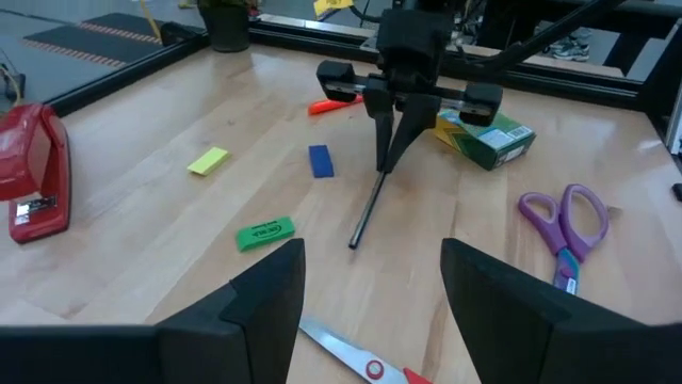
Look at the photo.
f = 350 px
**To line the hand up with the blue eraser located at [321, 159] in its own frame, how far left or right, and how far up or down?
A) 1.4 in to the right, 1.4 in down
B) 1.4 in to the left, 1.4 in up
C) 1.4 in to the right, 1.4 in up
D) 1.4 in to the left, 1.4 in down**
D

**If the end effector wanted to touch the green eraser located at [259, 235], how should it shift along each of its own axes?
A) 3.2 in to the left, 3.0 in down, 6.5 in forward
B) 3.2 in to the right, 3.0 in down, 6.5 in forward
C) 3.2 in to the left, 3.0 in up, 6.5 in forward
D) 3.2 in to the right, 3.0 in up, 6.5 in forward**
A

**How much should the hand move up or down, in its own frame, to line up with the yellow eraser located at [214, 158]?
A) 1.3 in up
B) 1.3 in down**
B

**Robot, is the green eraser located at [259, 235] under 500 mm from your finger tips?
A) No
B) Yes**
B

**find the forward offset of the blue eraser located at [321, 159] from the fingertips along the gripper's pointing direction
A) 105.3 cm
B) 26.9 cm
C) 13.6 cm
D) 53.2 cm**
B

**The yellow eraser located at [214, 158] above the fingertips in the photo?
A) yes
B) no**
A

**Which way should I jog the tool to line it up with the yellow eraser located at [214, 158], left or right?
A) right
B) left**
B

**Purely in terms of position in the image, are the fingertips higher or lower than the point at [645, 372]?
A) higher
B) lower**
A

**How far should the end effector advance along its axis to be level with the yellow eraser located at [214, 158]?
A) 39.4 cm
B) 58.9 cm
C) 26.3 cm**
C

